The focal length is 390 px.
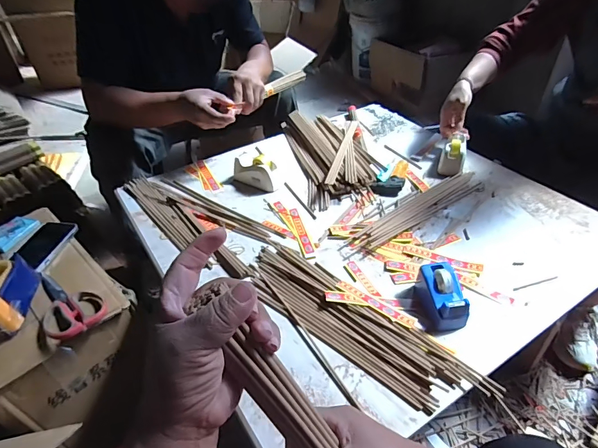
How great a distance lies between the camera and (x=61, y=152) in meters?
1.972

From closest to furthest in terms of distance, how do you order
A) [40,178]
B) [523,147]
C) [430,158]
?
1. [430,158]
2. [523,147]
3. [40,178]

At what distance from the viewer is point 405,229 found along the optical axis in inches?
29.40

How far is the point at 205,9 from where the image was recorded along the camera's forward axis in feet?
3.640

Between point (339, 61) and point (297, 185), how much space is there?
1.911 metres

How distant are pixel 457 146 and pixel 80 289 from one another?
2.691 ft

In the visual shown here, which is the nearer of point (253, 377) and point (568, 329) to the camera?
point (253, 377)

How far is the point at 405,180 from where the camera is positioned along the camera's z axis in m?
0.863

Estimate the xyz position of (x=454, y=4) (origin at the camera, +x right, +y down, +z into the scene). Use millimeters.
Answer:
(781, -1080, 2018)

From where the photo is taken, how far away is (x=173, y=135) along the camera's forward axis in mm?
1471

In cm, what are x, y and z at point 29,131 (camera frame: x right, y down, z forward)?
(-140.5, -47.1, 211.8)

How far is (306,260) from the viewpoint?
2.278 ft

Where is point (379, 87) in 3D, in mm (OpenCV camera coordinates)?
(474, -781, 2319)

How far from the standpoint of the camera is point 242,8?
116.4 centimetres

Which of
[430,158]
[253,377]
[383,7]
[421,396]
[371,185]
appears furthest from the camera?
[383,7]

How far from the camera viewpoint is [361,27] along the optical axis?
2304 mm

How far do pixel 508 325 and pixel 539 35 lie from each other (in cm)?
81.3

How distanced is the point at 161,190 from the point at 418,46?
1.854 metres

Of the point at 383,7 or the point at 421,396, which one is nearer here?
the point at 421,396

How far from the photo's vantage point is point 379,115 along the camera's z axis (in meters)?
1.144

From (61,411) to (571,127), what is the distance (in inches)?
49.47

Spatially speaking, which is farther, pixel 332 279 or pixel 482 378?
pixel 332 279

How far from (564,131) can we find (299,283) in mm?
792
